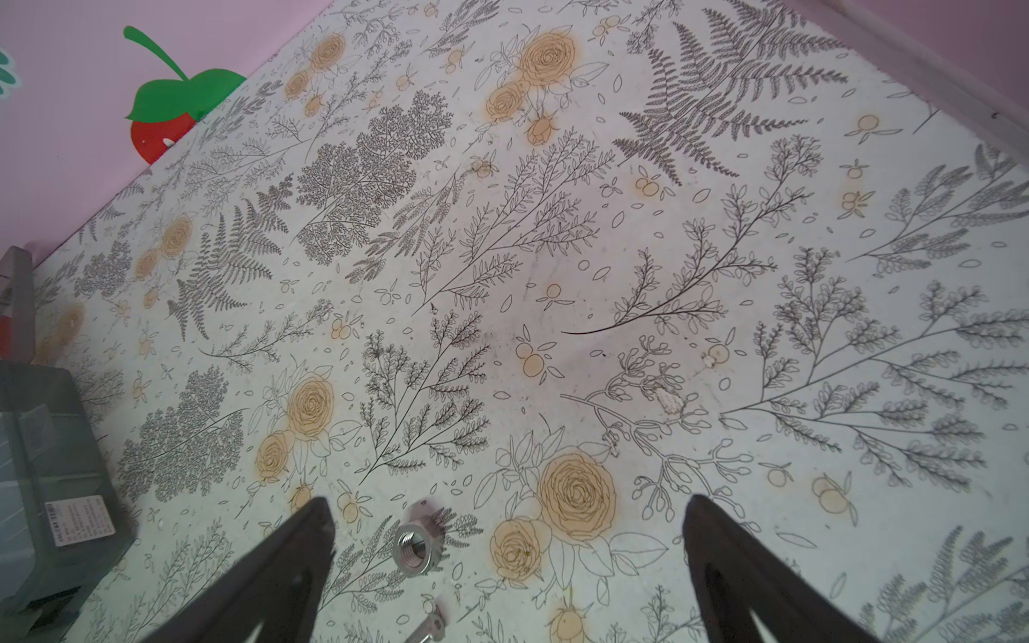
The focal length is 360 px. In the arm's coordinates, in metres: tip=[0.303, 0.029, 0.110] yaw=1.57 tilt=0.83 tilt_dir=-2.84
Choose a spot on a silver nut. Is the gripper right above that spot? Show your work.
Silver nut: at (419, 537)
Where the gripper would land: (570, 483)
Gap right in the picture: about -0.084 m
Gap up in the picture: about -0.029 m
Picture right, in the arm's axes = (cos(yaw), sin(yaw)) = (cos(1.57), sin(1.57)) = (0.001, 1.000)
Picture up, in the arm's axes = (-sin(yaw), cos(yaw)) = (-1.000, 0.001)
Move = gap right * picture right + gap up * picture up = -0.084 * (0.001, 1.000) + (-0.029) * (-1.000, 0.001) = (0.029, -0.084) m
Target = tip + move = (0.303, 0.029) + (0.029, -0.084) = (0.332, -0.055) m
Distance to move = sqrt(0.029^2 + (-0.084)^2) = 0.089 m
Lined up (within 0.02 m)? 0.089 >= 0.02, so no
